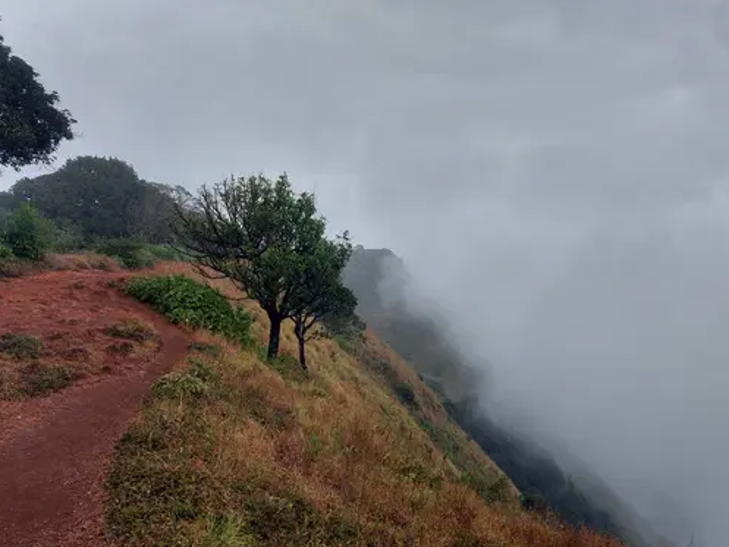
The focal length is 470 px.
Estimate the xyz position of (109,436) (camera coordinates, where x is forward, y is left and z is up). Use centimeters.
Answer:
(783, 421, -268)

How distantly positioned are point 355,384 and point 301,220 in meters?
12.3

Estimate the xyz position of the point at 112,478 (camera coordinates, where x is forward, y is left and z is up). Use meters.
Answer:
(6.35, 3.38, -2.75)

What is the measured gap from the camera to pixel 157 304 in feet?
58.7

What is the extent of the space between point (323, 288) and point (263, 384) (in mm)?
5184

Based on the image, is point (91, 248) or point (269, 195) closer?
point (269, 195)

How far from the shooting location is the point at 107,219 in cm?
3941

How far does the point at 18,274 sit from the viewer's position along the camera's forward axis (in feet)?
60.2

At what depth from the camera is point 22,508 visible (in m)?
5.71

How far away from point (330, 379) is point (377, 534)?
1432 cm

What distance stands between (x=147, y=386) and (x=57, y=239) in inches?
838

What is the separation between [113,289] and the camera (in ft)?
60.0

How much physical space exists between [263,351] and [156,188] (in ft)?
120

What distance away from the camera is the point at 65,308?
14.8m

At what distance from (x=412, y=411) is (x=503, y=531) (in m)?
34.0

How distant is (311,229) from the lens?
673 inches

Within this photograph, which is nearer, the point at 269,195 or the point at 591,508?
the point at 269,195

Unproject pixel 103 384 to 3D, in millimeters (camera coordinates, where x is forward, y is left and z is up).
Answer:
(10199, 5613, -2393)

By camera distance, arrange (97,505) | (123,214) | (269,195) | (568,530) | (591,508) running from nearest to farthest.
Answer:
(97,505), (568,530), (269,195), (123,214), (591,508)

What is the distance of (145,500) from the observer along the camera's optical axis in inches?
229

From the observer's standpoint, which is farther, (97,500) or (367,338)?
(367,338)

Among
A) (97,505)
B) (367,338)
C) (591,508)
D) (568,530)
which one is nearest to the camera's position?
(97,505)

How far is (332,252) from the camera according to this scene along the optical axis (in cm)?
1715
